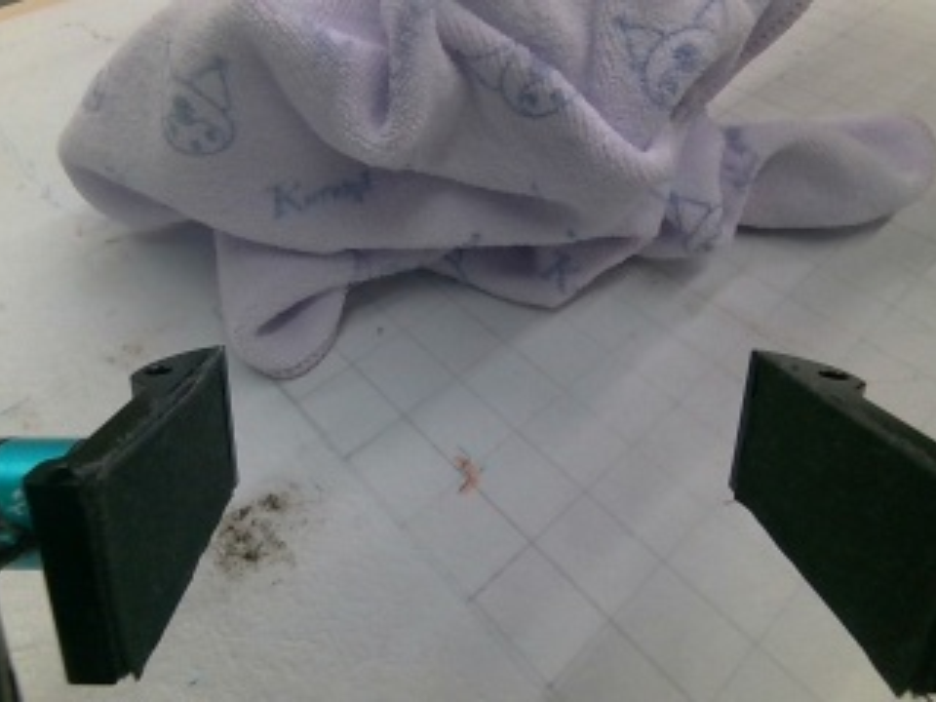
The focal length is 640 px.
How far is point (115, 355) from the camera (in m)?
0.189
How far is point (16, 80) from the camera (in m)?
0.295
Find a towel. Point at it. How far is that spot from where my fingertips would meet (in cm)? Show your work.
Where the fingertips would meet: pixel (475, 393), depth ≈ 11.4 cm
Towel: pixel (460, 133), depth ≈ 15.6 cm
Forward = object depth − fingertip depth = 15.6 − 11.4 = 4.2 cm
Right of the fingertips ≈ 0.0 cm
Down from the fingertips ≈ -6.1 cm
Straight-line distance = √(forward² + right² + down²) = √(4.2² + 0.0² + (-6.1)²) = 7.4 cm
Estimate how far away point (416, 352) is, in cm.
18.8
